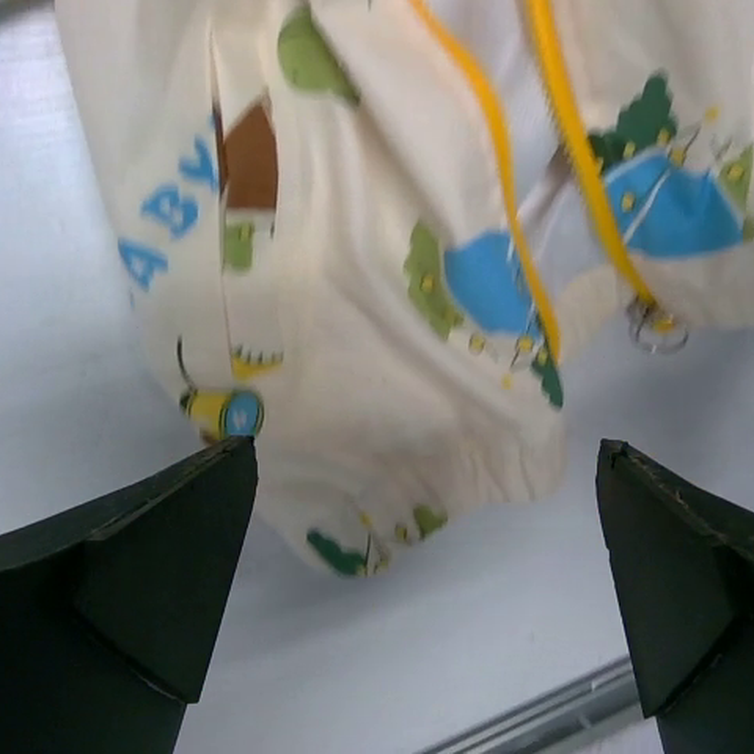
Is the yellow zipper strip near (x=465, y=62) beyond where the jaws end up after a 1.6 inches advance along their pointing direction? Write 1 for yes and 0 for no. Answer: 1
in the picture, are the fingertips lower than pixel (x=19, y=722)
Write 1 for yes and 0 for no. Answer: 0.
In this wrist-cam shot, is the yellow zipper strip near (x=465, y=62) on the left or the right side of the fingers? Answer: Right.
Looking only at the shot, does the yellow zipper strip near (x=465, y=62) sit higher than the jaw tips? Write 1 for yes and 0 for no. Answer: 1.
